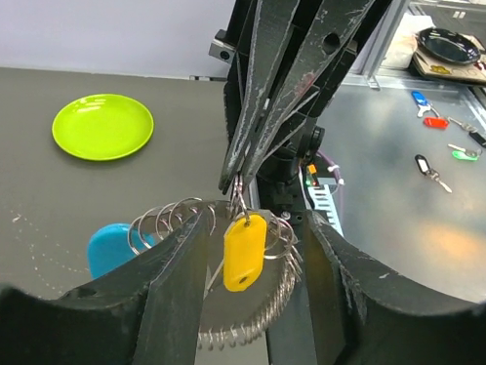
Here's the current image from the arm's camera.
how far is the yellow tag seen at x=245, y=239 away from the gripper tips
~0.025 meters
